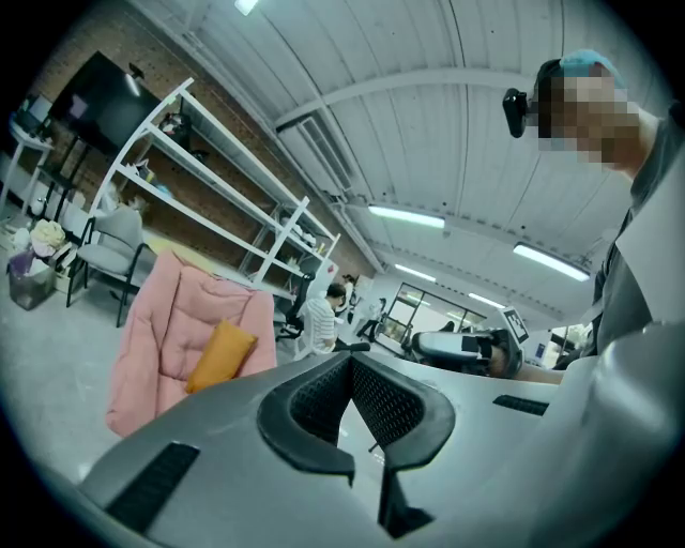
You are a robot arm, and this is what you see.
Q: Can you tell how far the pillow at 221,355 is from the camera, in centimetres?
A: About 53.0 centimetres.
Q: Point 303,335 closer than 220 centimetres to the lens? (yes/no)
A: Yes.
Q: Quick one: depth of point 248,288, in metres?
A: About 0.831 metres.
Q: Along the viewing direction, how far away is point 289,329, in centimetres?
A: About 253.4 centimetres.
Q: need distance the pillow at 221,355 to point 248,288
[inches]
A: About 15.7 inches.
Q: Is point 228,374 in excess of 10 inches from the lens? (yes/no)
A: Yes.
